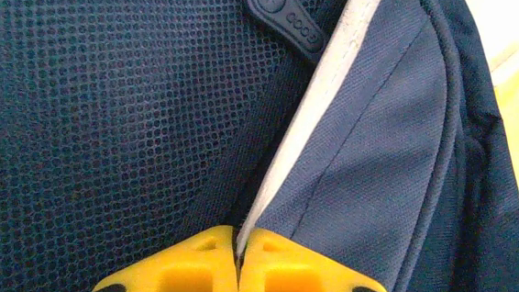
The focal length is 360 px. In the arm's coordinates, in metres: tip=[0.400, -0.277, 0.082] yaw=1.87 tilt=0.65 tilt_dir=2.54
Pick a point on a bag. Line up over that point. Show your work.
Bag: at (125, 101)
Going straight down, the gripper lands at: (204, 222)
Gap right in the image ≈ -0.021 m
Gap up in the image ≈ 0.038 m
Image right, in the arm's axes = (cos(yaw), sin(yaw)) = (cos(1.87), sin(1.87)) = (-0.295, 0.956)
Image up, in the arm's axes = (-sin(yaw), cos(yaw)) = (-0.956, -0.295)
Move = gap right * image right + gap up * image up = -0.021 * (-0.295, 0.956) + 0.038 * (-0.956, -0.295) = (-0.030, -0.031) m
Target = tip + move = (0.400, -0.277) + (-0.030, -0.031) = (0.370, -0.308) m
Distance to move = sqrt((-0.030)^2 + (-0.031)^2) = 0.043 m
Lined up already (within 0.02 m)? 0.043 >= 0.02, so no
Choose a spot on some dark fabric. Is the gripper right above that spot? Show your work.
Dark fabric: at (112, 66)
Going straight down, the gripper lands at: (204, 222)
Gap right in the image ≈ -0.024 m
Gap up in the image ≈ 0.048 m
Image right, in the arm's axes = (cos(yaw), sin(yaw)) = (cos(1.87), sin(1.87)) = (-0.295, 0.956)
Image up, in the arm's axes = (-sin(yaw), cos(yaw)) = (-0.956, -0.295)
Move = gap right * image right + gap up * image up = -0.024 * (-0.295, 0.956) + 0.048 * (-0.956, -0.295) = (-0.039, -0.037) m
Target = tip + move = (0.400, -0.277) + (-0.039, -0.037) = (0.361, -0.314) m
Distance to move = sqrt((-0.039)^2 + (-0.037)^2) = 0.054 m
Lined up (within 0.02 m)? 0.054 >= 0.02, so no
